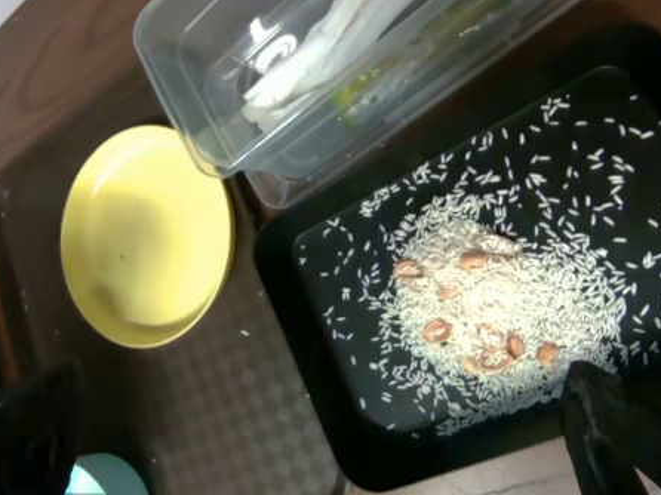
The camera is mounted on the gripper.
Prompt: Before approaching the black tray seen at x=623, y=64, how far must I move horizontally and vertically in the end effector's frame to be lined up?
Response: Right 17.6 centimeters; up 4.2 centimeters

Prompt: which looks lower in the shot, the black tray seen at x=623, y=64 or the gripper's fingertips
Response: The gripper's fingertips

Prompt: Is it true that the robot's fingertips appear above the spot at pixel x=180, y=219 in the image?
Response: No

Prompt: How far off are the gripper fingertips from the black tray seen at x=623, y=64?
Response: About 28.5 centimeters

